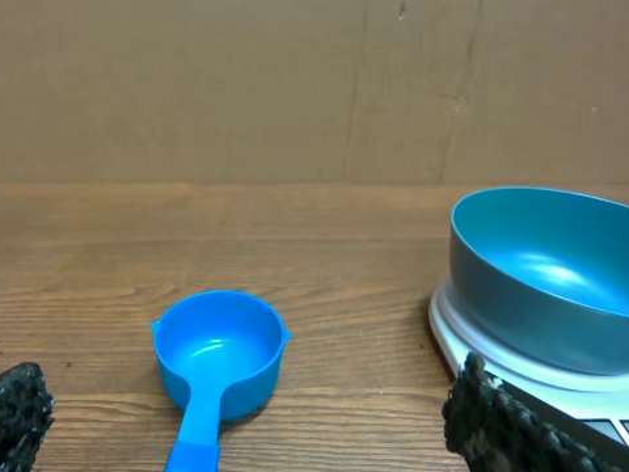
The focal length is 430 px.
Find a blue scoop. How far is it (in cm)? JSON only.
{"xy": [220, 333], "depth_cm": 32.7}
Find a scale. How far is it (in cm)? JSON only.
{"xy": [621, 404], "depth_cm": 26.9}
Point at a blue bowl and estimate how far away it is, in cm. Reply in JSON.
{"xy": [564, 256], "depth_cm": 35.7}
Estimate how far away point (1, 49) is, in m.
0.530
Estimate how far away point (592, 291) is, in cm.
33.9
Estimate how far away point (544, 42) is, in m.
0.546
